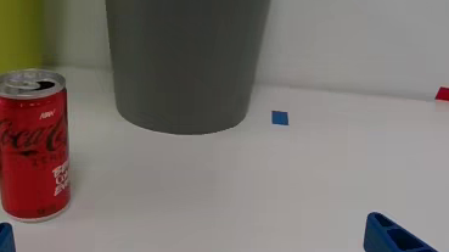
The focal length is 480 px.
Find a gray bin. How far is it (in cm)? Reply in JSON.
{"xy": [186, 15], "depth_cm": 45.6}
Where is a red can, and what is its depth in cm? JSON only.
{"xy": [31, 121], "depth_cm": 32.5}
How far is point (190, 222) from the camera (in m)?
0.374
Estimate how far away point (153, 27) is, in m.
0.467
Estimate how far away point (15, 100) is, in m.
0.319
